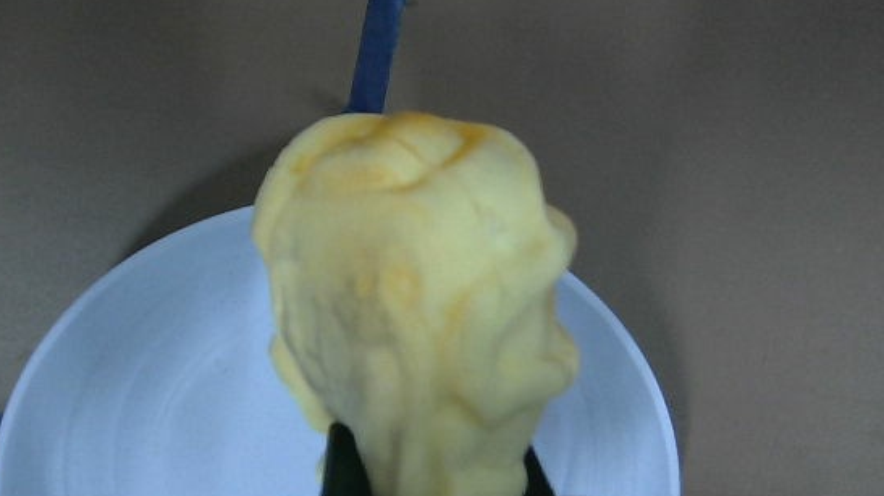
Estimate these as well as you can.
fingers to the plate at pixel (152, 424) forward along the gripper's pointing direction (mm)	73
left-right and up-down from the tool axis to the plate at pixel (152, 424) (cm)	left: 8.0, down: 2.1
